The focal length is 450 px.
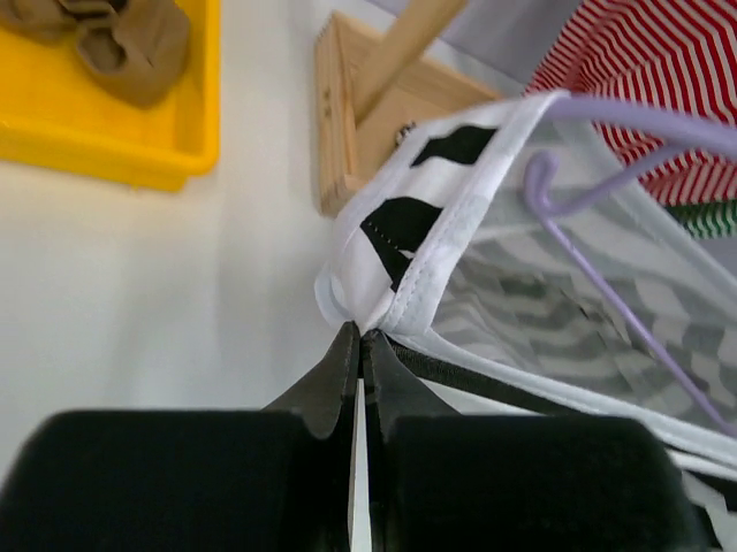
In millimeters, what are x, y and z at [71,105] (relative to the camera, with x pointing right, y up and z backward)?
(-229, 135, -341)

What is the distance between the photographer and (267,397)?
342mm

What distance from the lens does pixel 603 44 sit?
0.511 m

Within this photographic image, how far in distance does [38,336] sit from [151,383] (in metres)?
0.073

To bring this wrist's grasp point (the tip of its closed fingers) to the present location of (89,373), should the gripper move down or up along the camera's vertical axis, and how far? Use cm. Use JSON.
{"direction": "down", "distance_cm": 4.0}

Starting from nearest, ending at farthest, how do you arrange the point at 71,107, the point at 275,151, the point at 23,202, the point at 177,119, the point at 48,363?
the point at 48,363, the point at 23,202, the point at 71,107, the point at 177,119, the point at 275,151

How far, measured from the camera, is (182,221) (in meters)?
0.357

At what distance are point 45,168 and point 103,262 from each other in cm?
8.0

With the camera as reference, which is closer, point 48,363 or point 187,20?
point 48,363

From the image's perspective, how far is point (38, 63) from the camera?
1.111 ft

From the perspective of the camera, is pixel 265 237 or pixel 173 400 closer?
pixel 173 400

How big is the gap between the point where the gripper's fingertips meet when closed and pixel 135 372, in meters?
0.220

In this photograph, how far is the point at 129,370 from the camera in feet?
0.975

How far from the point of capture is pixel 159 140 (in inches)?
14.61

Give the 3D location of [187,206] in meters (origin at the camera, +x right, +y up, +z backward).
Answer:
(-0.149, 0.060, -0.364)

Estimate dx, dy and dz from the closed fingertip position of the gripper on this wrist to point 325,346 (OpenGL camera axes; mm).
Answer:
(-36, -38, -235)

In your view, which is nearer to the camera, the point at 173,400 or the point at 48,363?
the point at 48,363

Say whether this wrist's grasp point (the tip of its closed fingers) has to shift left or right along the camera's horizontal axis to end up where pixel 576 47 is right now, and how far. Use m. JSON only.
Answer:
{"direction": "right", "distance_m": 0.257}

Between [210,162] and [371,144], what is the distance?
0.749 ft

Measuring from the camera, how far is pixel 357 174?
0.410 metres

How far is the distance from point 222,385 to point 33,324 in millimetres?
124

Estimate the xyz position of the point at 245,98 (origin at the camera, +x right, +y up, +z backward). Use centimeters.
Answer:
(-12.2, 17.9, -44.0)

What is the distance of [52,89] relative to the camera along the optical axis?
1.105 ft

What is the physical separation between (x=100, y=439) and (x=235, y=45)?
20.09 inches

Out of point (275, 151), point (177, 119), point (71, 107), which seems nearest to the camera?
point (71, 107)

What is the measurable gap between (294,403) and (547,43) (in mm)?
815

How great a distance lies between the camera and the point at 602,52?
20.19 inches
